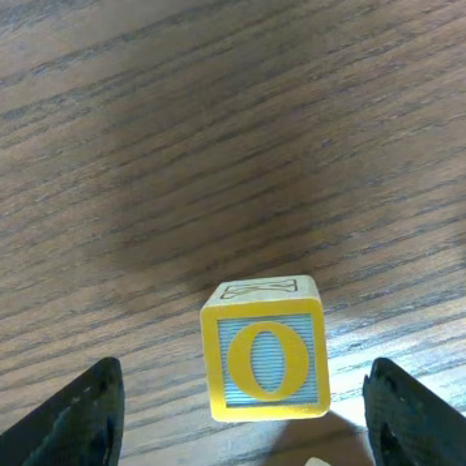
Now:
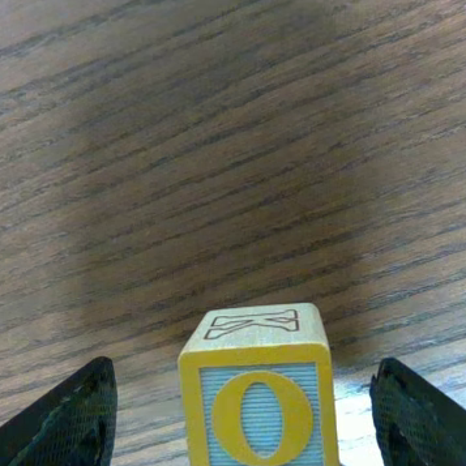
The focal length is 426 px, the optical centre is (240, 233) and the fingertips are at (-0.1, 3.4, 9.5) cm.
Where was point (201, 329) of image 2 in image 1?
[217, 293]
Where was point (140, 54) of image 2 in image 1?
[162, 66]
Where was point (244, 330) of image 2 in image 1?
[252, 293]
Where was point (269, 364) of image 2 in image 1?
[273, 316]
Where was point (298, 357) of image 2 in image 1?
[296, 309]
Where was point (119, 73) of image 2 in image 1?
[145, 83]
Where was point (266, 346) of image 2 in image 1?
[271, 301]
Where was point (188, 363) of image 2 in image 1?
[208, 315]
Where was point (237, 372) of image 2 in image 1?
[248, 323]
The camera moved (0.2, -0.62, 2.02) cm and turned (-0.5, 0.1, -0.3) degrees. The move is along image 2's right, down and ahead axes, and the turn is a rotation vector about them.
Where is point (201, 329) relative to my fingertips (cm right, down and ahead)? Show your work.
Same point in image 1: (217, 293)
Lens distortion: small
Corrected for the turn = (217, 293) rotated by (0.5, -0.1, 0.3) degrees = (216, 289)
Shift in y = 289 - 329 = -40 px
Pixels from centre = 289 - 233 = 56 px
Depth = (focal length × move down - pixels from centre × move ahead) / shift = (426 × (-0.62) - 56 × 2.02) / (-40) = (-264.12 - 113.12) / (-40) = -377.24 / (-40) = 9.4 cm
Right of the camera = (x - centre x) × depth / focal length = (201 - 240) × 9.4 / 426 = -0.9 cm
Down from the camera = (y - centre y) × depth / focal length = (329 - 233) × 9.4 / 426 = 2.1 cm
From the fingertips = (right, down, depth) - fingertips = (-0.9, 2.1, 9.4) - (-0.1, 3.4, 9.5) = (-0.8, -1.3, -0.1) cm
Is that point where the fingertips would close? maybe
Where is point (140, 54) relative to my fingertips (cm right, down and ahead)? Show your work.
Same point in image 1: (162, 66)
Lens distortion: small
Corrected for the turn = (162, 66) rotated by (0.5, -0.1, 0.3) degrees = (162, 61)
Shift in x = 162 - 140 = 22 px
Pixels from centre = 162 - 240 = -78 px
Depth = (focal length × move right - pixels from centre × move ahead) / shift = (426 × 0.2 - (-78) × 2.02) / 22 = (85.2 - (-157.56)) / 22 = 242.76 / 22 = 11.0 cm
Right of the camera = (x - centre x) × depth / focal length = (140 - 240) × 11.0 / 426 = -2.6 cm
Down from the camera = (y - centre y) × depth / focal length = (54 - 233) × 11.0 / 426 = -4.6 cm
From the fingertips = (right, down, depth) - fingertips = (-2.6, -4.6, 11.0) - (-0.1, 3.4, 9.5) = (-2.5, -8.0, 1.5) cm
Is that point where the fingertips would close? no
